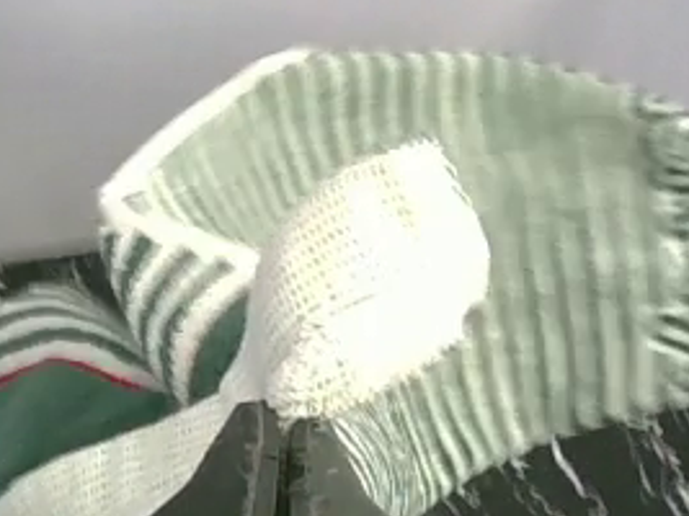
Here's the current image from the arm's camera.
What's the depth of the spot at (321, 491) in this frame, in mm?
roughly 105 millimetres
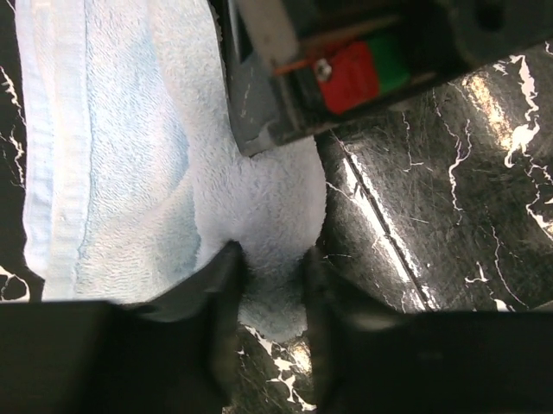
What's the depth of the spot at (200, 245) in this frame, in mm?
roughly 158 millimetres
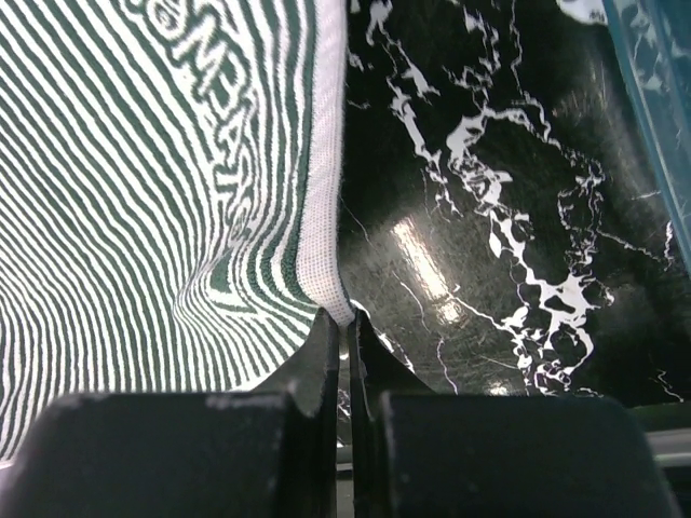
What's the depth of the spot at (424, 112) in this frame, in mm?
roughly 236 millimetres
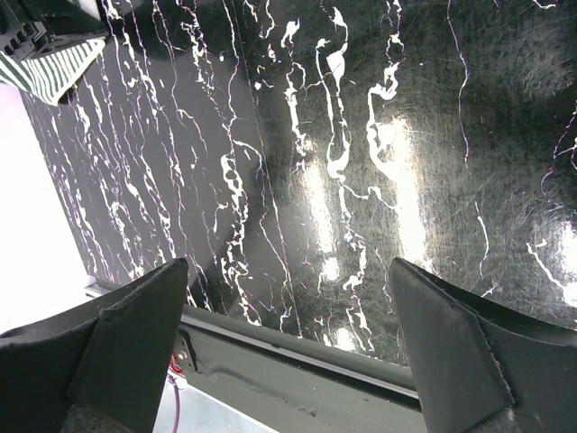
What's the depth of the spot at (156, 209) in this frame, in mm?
roughly 481 millimetres
